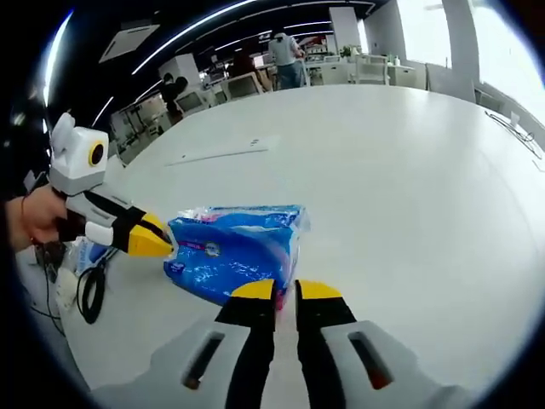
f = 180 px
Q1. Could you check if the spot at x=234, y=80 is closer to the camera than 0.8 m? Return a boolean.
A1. False

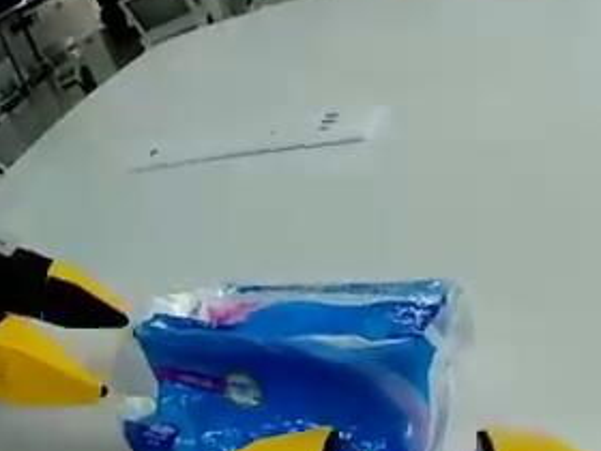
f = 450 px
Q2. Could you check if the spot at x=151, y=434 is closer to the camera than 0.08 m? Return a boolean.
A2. False

